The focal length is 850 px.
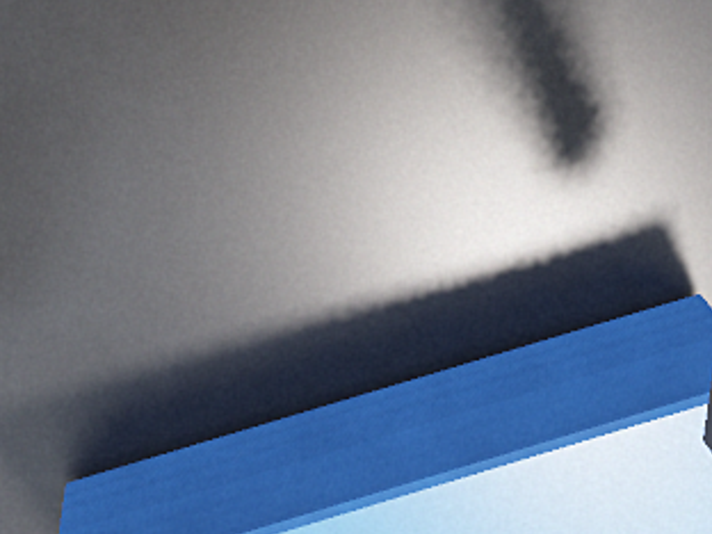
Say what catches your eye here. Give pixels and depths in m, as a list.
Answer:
- block [405, 514]: 0.142 m

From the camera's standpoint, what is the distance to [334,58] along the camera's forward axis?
120 mm

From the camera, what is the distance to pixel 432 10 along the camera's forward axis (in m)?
0.118

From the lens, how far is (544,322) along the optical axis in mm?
156

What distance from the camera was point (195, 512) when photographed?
146 mm

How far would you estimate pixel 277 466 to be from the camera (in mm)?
149

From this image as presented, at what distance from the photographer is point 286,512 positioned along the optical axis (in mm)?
141

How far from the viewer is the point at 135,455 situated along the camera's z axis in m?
0.159

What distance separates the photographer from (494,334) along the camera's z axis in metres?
0.156
